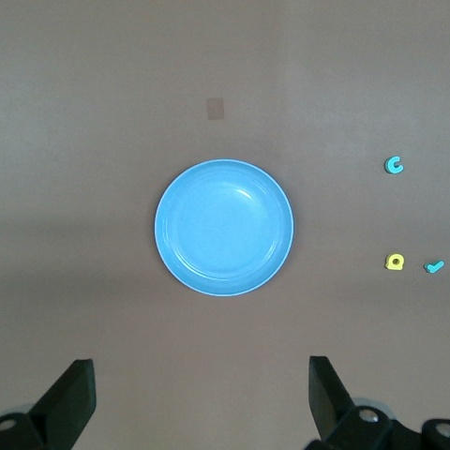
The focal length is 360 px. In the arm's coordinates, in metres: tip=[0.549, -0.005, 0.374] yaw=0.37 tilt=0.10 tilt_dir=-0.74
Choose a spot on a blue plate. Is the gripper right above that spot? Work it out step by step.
Blue plate: pixel (224, 229)
Going straight down, the gripper lands at: (209, 227)
Gap right in the picture ≈ 0.022 m
Gap up in the picture ≈ -0.003 m
Picture right, in the arm's axes = (cos(yaw), sin(yaw)) = (cos(0.37), sin(0.37)) = (0.932, 0.362)
Picture up, in the arm's axes = (-sin(yaw), cos(yaw)) = (-0.362, 0.932)
Move = gap right · picture right + gap up · picture up = 0.022 · (0.932, 0.362) + (-0.003) · (-0.362, 0.932) = (0.022, 0.005) m
New position = tip + move = (0.549, -0.005) + (0.022, 0.005) = (0.571, 0.000) m
Length of the move = √(0.022² + 0.005²) = 0.023 m
Lined up (within 0.02 m)? 0.023 ≥ 0.02, so no
